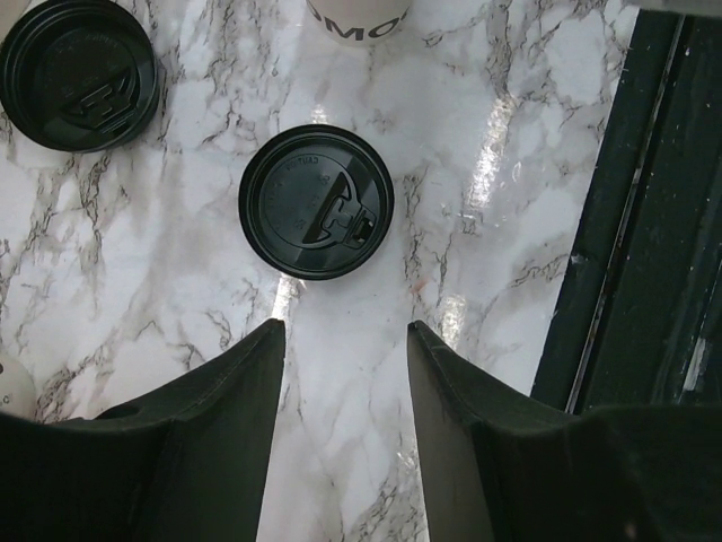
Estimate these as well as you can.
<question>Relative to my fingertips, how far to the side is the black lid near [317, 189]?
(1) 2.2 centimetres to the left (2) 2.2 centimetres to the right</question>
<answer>(1) 2.2 centimetres to the left</answer>
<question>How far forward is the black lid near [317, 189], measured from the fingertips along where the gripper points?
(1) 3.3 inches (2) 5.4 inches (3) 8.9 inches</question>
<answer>(2) 5.4 inches</answer>
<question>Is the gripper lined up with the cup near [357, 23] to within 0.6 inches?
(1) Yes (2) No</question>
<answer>(2) No</answer>
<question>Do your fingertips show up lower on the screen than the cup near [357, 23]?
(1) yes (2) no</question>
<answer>(1) yes</answer>
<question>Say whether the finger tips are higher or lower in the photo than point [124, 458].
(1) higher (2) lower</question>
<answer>(1) higher</answer>
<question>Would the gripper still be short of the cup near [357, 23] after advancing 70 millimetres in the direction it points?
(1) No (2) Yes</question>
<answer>(2) Yes</answer>
